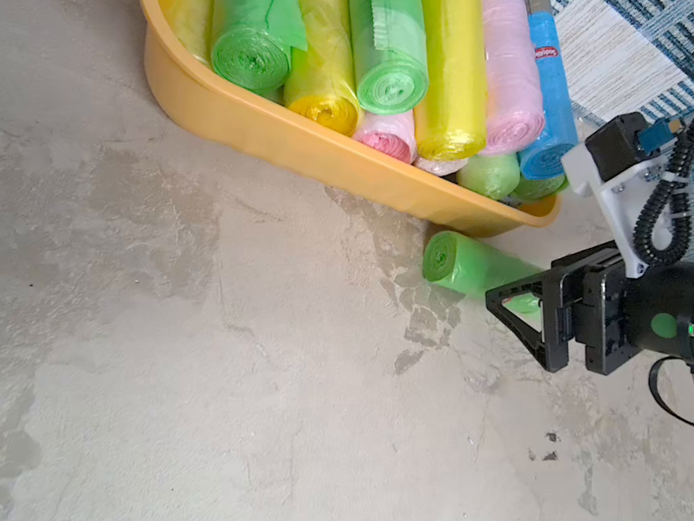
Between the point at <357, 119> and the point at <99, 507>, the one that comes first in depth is the point at <99, 507>.
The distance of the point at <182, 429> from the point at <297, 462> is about 2.8 in.
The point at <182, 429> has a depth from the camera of 9.6 in.
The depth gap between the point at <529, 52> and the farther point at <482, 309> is 3.3 in.
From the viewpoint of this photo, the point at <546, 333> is 11.7 in away.
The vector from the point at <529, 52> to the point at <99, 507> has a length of 14.1 in.
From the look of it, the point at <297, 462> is 10.6 in from the camera.
